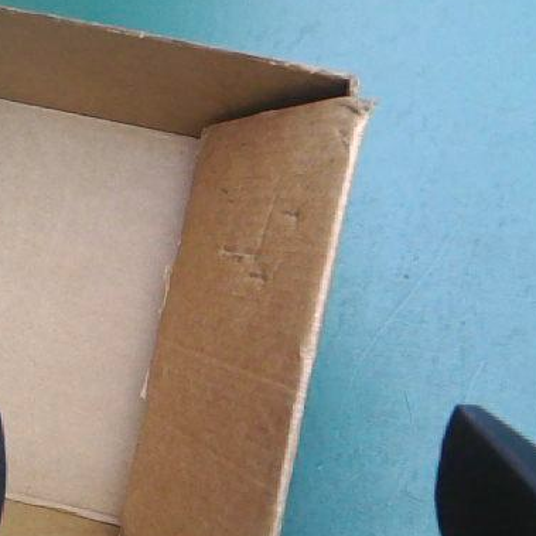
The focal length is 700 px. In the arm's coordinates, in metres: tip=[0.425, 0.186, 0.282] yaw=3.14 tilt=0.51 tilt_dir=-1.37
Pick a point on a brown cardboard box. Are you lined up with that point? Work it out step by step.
Brown cardboard box: pixel (26, 161)
Where the gripper would land: (250, 414)
Error right in the image ≈ -0.109 m
Error up in the image ≈ 0.107 m
Image right, in the arm's axes = (cos(yaw), sin(yaw)) = (cos(3.14), sin(3.14)) = (-1.000, 0.002)
Image up, in the arm's axes = (-sin(yaw), cos(yaw)) = (-0.002, -1.000)
Move = error right * image right + error up * image up = -0.109 * (-1.000, 0.002) + 0.107 * (-0.002, -1.000) = (0.109, -0.107) m
New position = tip + move = (0.425, 0.186) + (0.109, -0.107) = (0.534, 0.079) m
Distance to move = sqrt(0.109^2 + (-0.107)^2) = 0.153 m
Lined up (within 0.02 m)? 0.153 >= 0.02, so no
